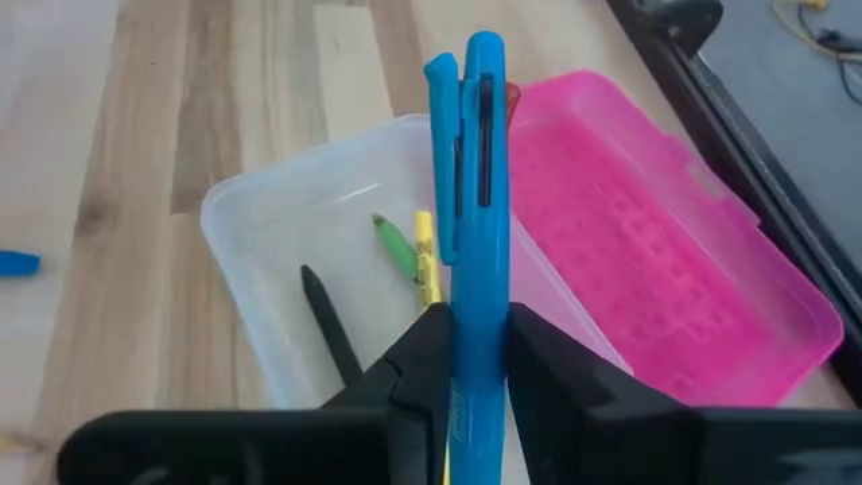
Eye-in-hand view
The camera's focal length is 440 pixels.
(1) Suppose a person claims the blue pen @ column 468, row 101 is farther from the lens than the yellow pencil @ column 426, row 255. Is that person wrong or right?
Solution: wrong
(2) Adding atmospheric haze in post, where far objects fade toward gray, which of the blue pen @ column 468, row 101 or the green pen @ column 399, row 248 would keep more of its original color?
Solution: the blue pen
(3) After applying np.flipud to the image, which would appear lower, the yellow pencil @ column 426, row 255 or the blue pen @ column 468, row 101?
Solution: the blue pen
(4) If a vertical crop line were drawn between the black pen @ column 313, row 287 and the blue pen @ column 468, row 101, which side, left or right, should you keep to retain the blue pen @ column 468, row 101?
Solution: right
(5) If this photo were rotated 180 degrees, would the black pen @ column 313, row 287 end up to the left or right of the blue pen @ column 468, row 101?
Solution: right
